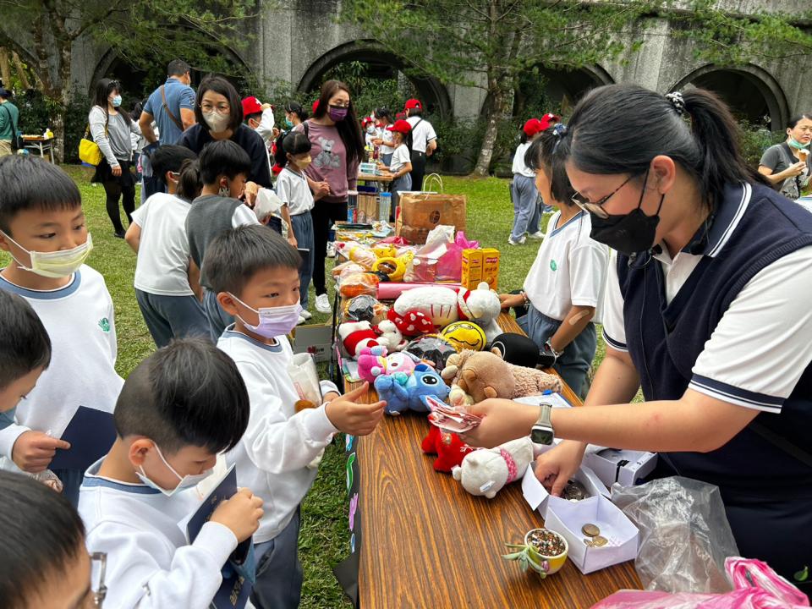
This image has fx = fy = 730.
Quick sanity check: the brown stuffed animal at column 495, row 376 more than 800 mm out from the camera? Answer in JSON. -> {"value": true}
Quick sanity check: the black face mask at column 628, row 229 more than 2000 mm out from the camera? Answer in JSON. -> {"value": false}
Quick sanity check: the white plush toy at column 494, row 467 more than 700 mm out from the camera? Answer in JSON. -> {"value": true}
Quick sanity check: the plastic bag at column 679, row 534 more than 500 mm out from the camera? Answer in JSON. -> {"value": true}
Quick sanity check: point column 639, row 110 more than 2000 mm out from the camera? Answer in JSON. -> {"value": false}
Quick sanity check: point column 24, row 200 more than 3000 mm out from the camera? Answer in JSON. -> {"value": false}
